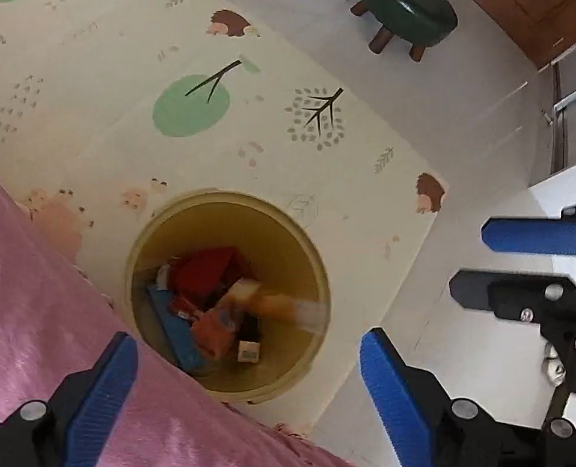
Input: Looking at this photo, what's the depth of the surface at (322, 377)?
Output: 77.3 centimeters
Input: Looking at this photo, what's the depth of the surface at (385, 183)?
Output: 97.8 centimeters
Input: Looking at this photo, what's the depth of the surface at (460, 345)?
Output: 96.4 centimeters
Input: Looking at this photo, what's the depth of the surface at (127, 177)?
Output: 73.2 centimeters
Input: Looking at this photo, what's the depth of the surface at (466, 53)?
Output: 145.1 centimeters
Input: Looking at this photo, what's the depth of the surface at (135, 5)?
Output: 86.8 centimeters
